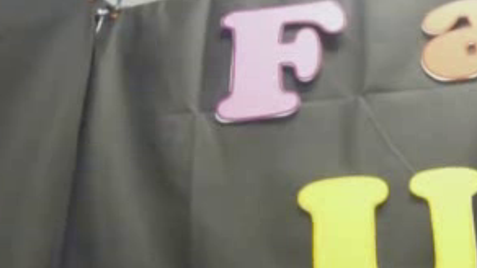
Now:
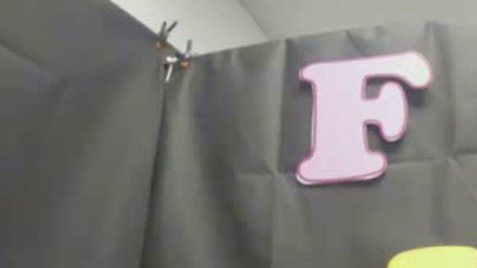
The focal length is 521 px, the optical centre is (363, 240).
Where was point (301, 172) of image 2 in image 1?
[219, 111]
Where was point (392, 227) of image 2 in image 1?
[304, 161]
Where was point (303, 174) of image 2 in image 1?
[221, 113]
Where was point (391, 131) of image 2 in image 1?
[304, 72]
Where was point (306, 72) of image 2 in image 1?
[227, 20]
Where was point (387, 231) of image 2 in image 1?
[299, 164]
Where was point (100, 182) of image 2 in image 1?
[32, 128]
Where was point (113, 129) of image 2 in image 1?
[45, 79]
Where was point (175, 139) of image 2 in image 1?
[103, 86]
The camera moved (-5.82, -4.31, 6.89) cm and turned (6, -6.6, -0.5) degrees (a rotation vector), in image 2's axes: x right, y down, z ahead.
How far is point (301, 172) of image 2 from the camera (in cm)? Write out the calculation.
Same point in image 1: (219, 111)
Lens distortion: too large to triangulate
Estimated depth: about 111.9 cm
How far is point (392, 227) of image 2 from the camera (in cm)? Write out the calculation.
Same point in image 1: (304, 161)
Lens distortion: too large to triangulate
Estimated depth: about 101.6 cm
